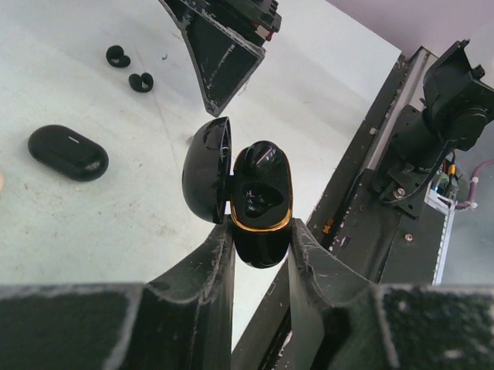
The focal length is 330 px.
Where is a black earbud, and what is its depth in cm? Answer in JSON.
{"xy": [117, 58], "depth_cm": 37.4}
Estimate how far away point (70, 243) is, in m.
0.264
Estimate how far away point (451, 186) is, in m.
0.453
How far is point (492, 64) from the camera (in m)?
0.304
